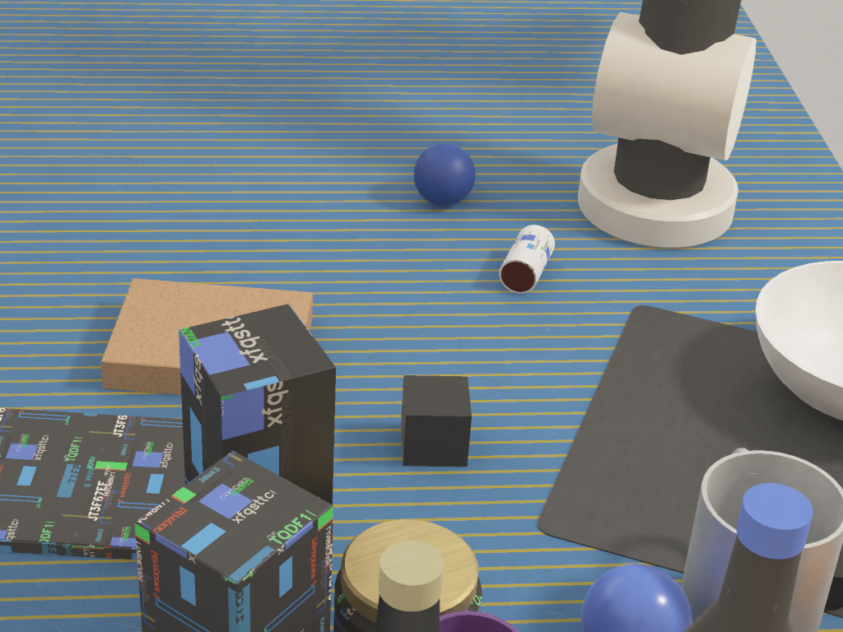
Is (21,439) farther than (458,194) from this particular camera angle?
No

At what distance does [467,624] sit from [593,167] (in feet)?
2.159

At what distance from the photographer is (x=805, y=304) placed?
50.98 inches

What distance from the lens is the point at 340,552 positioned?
3.540 feet

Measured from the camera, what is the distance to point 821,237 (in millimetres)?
1449

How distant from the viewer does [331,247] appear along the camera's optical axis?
1.392 m

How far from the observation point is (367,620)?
0.908 m

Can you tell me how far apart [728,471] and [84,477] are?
1.452ft

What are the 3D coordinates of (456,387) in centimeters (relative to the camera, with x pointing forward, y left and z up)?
(115.9, -2.5, -5.2)

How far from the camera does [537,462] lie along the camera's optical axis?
1167 mm

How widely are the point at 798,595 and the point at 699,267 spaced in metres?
0.476

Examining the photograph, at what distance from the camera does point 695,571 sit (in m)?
1.002

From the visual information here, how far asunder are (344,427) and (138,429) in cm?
15.2

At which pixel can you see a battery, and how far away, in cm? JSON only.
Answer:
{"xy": [527, 259], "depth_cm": 133.3}

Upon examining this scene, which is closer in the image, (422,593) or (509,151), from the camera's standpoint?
(422,593)

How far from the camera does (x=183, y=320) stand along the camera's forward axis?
1245 mm

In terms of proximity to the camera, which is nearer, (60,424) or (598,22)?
(60,424)

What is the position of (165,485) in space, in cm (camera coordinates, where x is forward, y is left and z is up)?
(110.9, 17.8, -11.9)
